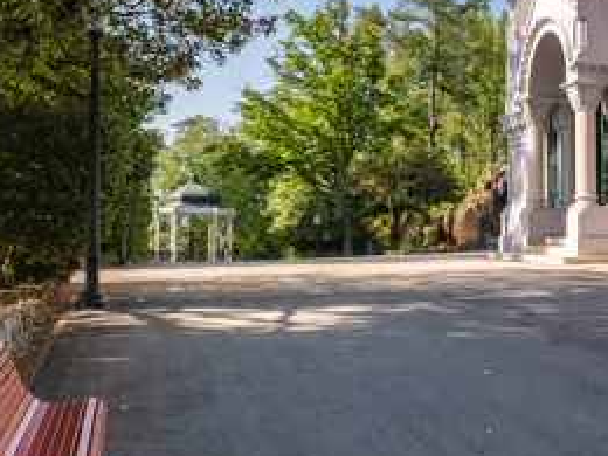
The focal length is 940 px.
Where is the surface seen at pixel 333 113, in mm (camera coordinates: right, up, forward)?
(1285, 5000, 40402)

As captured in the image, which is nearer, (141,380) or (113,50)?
(141,380)

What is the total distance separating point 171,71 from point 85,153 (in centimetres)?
187

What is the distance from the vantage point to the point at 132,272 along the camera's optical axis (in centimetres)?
2241

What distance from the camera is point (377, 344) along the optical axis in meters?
9.43

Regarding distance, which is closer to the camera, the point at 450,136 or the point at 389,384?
the point at 389,384

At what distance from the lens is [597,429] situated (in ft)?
19.8

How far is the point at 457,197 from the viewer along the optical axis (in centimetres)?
3908

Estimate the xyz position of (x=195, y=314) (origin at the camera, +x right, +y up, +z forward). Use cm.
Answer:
(-140, -110, 1244)

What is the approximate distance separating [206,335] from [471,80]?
133 feet

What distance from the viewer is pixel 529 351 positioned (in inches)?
347

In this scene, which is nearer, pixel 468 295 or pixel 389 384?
pixel 389 384

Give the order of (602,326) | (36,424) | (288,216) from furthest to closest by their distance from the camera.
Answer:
(288,216), (602,326), (36,424)

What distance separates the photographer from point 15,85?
402 inches

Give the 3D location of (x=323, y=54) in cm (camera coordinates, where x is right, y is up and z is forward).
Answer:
(89, 766, 4087)

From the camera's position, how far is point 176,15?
13417 mm

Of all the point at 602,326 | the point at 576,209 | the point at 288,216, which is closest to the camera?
the point at 602,326

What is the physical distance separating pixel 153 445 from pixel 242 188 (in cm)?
4436

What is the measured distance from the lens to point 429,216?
1545 inches

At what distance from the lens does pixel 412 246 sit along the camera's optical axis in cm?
3837

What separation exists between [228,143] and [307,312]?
3045cm

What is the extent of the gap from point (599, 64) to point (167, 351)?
14.7m

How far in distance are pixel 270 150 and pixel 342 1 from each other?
8.59 m
